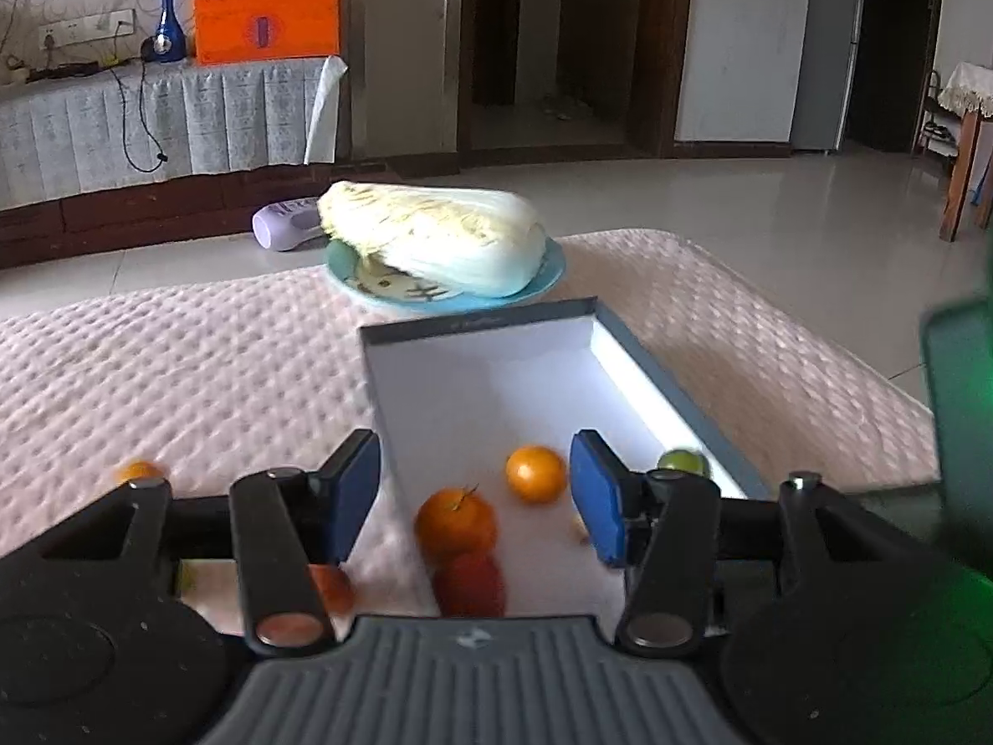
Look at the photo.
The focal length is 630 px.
(1) Does a band rising from the image's bottom edge touch the large orange mandarin near (457,523) before it touches the cabbage?
a. yes
b. no
Solution: a.
(2) Suppose a depth-based mist overlay is applied to the picture. Which of the large orange mandarin near (457,523) or the cabbage would be hidden more by the mist?
a. the large orange mandarin
b. the cabbage
Solution: b.
(3) Suppose both were swapped for identical balls at the same spots. Which ball would appear tinier, the cabbage or the large orange mandarin near (457,523)?
a. the large orange mandarin
b. the cabbage
Solution: b.
